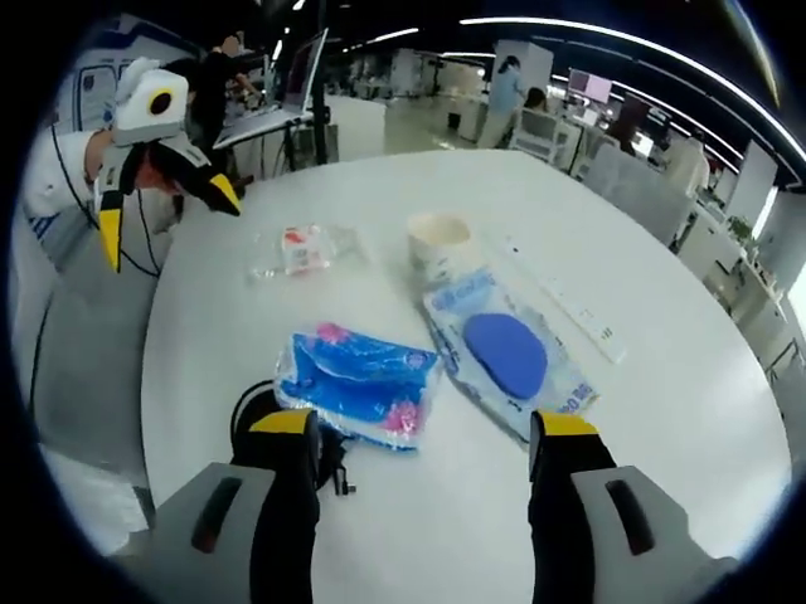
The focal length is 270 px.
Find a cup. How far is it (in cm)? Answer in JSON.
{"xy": [443, 254], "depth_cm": 28.2}
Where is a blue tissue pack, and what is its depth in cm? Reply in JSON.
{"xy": [368, 386], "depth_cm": 21.4}
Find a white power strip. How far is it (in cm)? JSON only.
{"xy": [600, 334], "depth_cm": 30.1}
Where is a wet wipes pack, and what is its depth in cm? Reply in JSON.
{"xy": [505, 359], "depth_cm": 26.0}
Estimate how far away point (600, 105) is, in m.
2.025
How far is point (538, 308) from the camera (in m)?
0.327
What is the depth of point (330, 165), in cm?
64.1
